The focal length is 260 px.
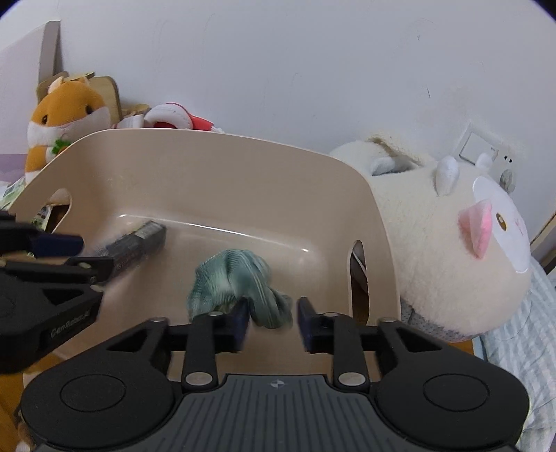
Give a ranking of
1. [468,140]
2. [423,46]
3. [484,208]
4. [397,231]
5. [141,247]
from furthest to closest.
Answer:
[468,140], [423,46], [141,247], [397,231], [484,208]

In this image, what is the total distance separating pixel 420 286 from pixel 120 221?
32.1cm

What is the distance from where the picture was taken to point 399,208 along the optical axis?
0.654 feet

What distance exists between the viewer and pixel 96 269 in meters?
0.129

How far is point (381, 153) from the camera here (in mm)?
306

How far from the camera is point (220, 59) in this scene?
0.308 metres

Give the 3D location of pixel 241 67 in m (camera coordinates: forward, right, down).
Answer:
(0.317, -0.055, -0.260)

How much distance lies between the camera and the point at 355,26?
0.809 feet

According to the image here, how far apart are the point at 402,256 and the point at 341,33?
303 mm

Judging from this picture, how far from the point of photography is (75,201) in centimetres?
20.8

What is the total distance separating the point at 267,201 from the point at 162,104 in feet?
0.919

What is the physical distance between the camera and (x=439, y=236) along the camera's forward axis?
17.5 centimetres

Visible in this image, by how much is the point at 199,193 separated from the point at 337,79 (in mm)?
254

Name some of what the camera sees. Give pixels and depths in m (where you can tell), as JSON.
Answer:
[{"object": "striped pillow", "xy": [522, 347]}, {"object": "green checked scrunchie", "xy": [236, 281], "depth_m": 0.135}, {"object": "large cream plush", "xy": [451, 236], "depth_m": 0.171}]

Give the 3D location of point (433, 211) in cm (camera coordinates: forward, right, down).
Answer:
(18.5, 12.7, -2.6)

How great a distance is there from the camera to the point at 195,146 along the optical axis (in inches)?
8.69

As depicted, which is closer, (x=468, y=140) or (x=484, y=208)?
(x=484, y=208)

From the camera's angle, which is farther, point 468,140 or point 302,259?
point 468,140
